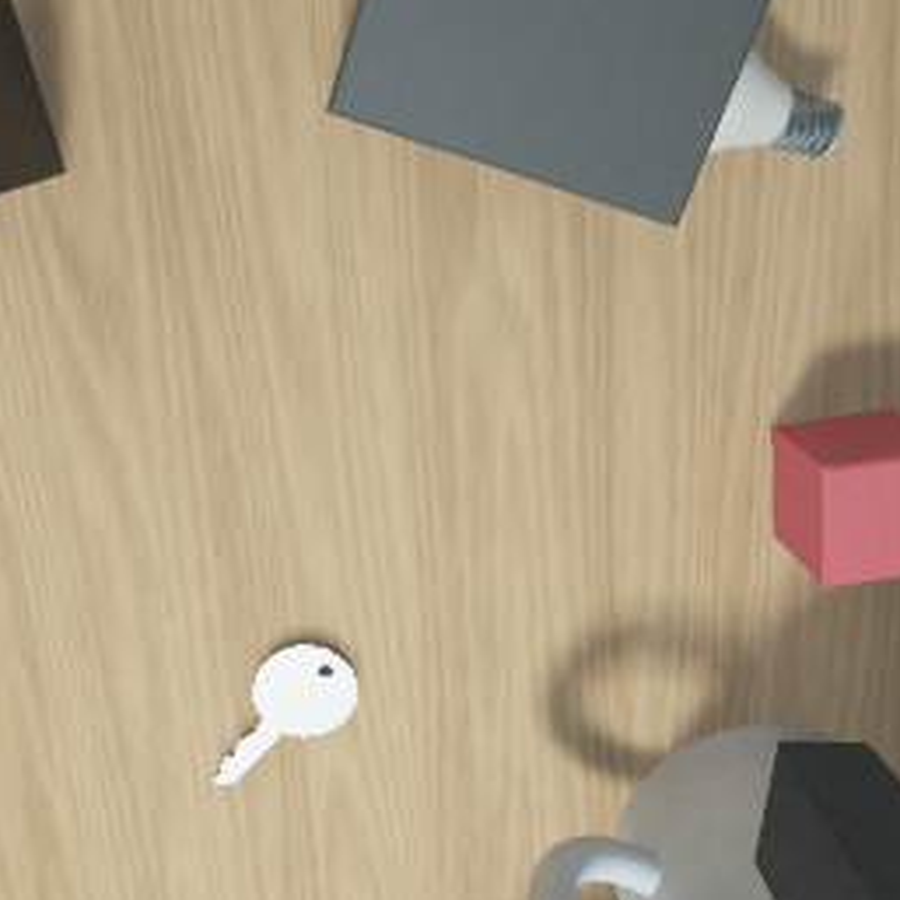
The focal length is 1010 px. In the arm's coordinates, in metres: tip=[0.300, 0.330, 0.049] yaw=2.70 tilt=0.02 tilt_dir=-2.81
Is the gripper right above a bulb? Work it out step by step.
Bulb: at (779, 117)
Going straight down, the gripper lands at: (335, 409)
Error right in the picture ≈ 0.085 m
Error up in the picture ≈ 0.068 m
Picture right, in the arm's axes = (cos(yaw), sin(yaw)) = (cos(2.70), sin(2.70)) = (-0.904, 0.427)
Picture up, in the arm's axes = (-sin(yaw), cos(yaw)) = (-0.427, -0.904)
Move = error right × picture right + error up × picture up = 0.085 × (-0.904, 0.427) + 0.068 × (-0.427, -0.904) = (-0.106, -0.025) m
Goal = tip + move = (0.300, 0.330) + (-0.106, -0.025) = (0.194, 0.305) m
Distance to move = √((-0.106)² + (-0.025)²) = 0.109 m
Lined up (within 0.02 m)? 0.109 ≥ 0.02, so no
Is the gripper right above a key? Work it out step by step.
Key: at (295, 698)
Going straight down, the gripper lands at: (335, 409)
Error right in the picture ≈ -0.008 m
Error up in the picture ≈ -0.075 m
Picture right, in the arm's axes = (cos(yaw), sin(yaw)) = (cos(2.70), sin(2.70)) = (-0.904, 0.427)
Picture up, in the arm's axes = (-sin(yaw), cos(yaw)) = (-0.427, -0.904)
Move = error right × picture right + error up × picture up = -0.008 × (-0.904, 0.427) + (-0.075) × (-0.427, -0.904) = (0.039, 0.064) m
Goal = tip + move = (0.300, 0.330) + (0.039, 0.064) = (0.339, 0.394) m
Distance to move = √(0.039² + 0.064²) = 0.075 m
Lined up (within 0.02 m)? 0.075 ≥ 0.02, so no
